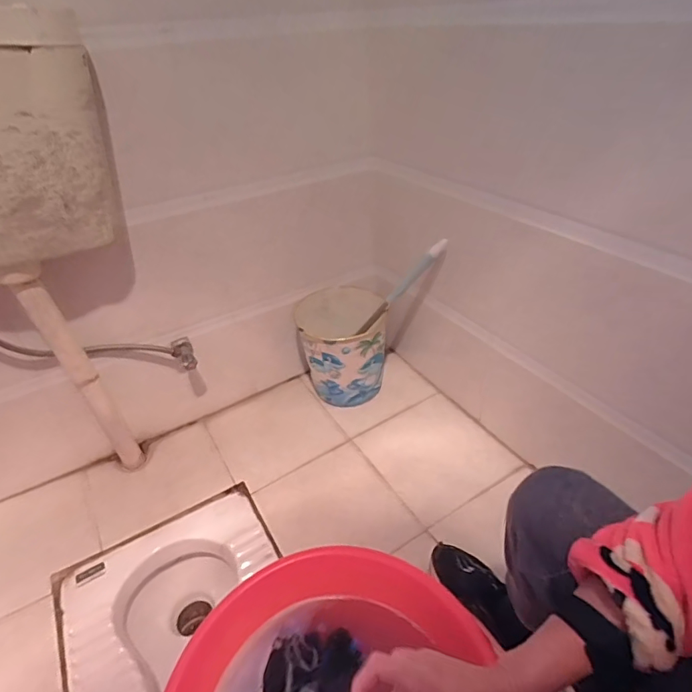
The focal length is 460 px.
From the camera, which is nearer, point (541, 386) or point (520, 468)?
point (541, 386)

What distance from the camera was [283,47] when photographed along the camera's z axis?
101.0 cm

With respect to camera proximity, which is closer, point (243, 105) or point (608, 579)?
point (608, 579)

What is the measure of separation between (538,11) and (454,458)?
0.919 meters

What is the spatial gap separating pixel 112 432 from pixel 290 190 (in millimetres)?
755

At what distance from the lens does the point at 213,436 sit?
4.116 ft

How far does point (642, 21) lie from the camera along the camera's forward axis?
0.556 metres

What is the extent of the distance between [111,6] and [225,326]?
723 mm

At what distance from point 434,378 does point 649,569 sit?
126.6 centimetres

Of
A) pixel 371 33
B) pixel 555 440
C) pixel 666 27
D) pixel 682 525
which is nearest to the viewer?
pixel 682 525

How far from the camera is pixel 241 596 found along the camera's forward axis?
76.8 centimetres

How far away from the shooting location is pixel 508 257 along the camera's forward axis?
0.984 m

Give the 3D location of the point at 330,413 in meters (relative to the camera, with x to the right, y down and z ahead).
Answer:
(-0.044, 0.198, 1.326)

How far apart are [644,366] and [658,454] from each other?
6.62 inches

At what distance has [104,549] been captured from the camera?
102.3 cm

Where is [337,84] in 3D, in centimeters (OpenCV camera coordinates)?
(-1.9, -60.7, 105.7)

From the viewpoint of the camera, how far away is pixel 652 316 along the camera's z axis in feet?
2.392

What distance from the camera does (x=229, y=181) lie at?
105.6 cm

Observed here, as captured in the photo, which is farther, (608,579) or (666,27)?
(666,27)

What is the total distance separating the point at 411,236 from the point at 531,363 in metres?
0.434

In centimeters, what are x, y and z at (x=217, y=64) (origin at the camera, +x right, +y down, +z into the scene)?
(-27.9, -60.9, 98.5)

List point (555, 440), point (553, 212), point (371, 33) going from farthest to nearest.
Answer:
point (555, 440) → point (371, 33) → point (553, 212)

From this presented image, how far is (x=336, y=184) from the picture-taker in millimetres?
1127
